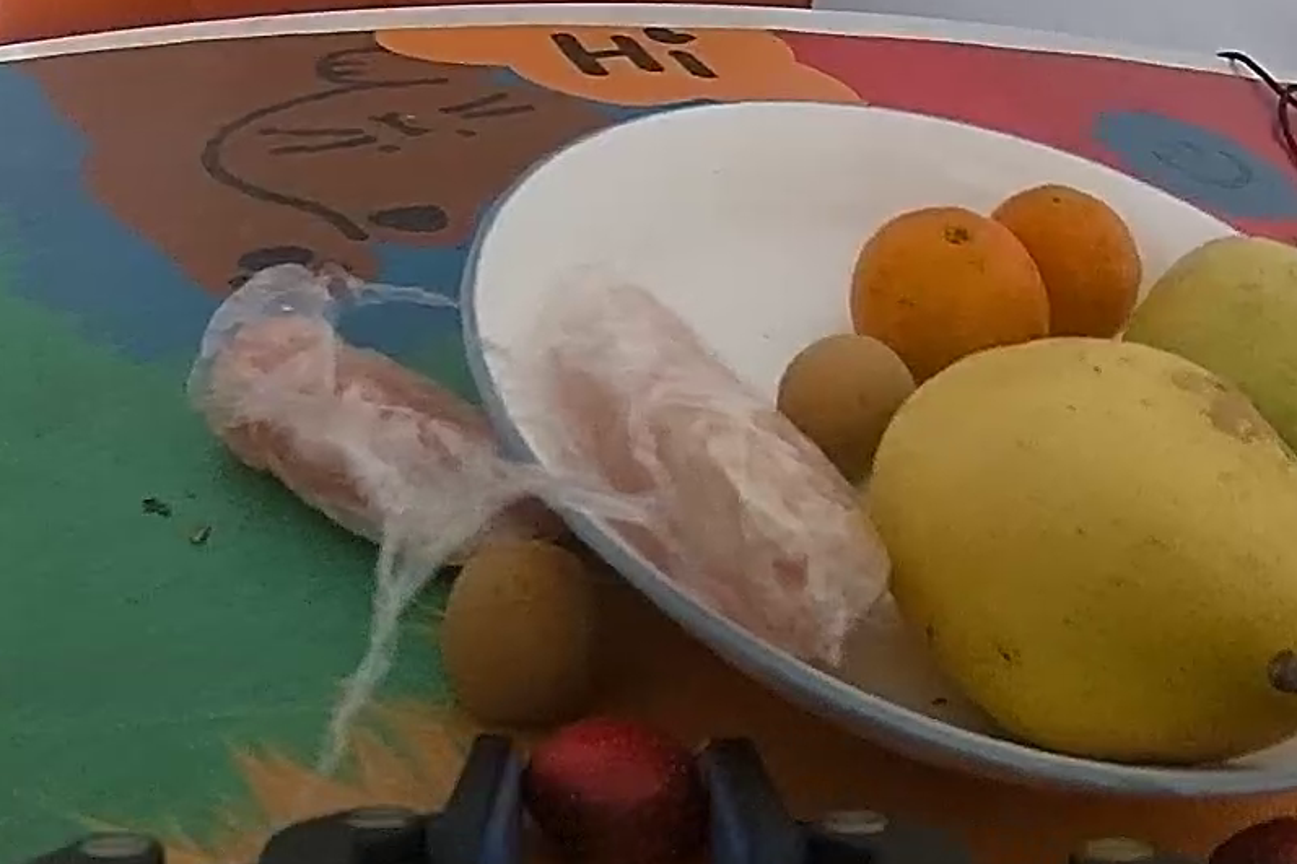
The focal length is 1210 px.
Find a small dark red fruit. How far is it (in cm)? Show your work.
Position in the image: (614, 788)
Endpoints: (557, 731), (679, 862)
Apparent size = √((679 - 557)² + (862 - 731)²) = 179 px
Real size ≈ 2.3 cm
Depth = focal length × real size / apparent size = 1210 × 2.3 / 179 = 15.5 cm
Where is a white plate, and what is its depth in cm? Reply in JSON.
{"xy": [739, 215], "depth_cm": 26.2}
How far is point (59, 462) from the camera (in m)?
0.21
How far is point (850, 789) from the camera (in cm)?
17.6
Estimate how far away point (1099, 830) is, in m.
0.17
